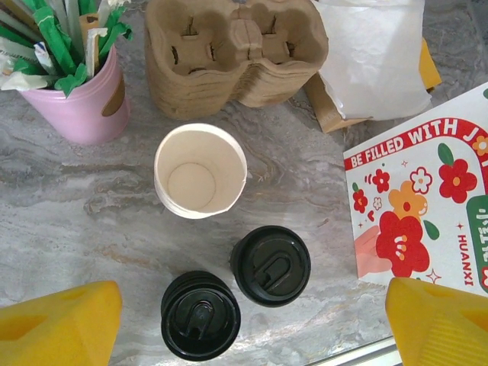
From this photo, how wide is the black lid at x=270, y=261 (cm)? A rough figure will do.
9 centimetres

What is the distance between the camera and the brown pulp cup carrier (cm)? A rough figure will do.
36 centimetres

How far is the black lid at x=270, y=261 from me, looking through this camera (cm)? A rough figure will do.
32 centimetres

I want to know how far the brown pulp cup carrier at x=216, y=52 is from the pink cup at x=92, y=117. (Unit: cm) A rough figure will do.
16 centimetres

What's the camera depth reading for the pink cup (cm)? A rough figure will do.
33 centimetres

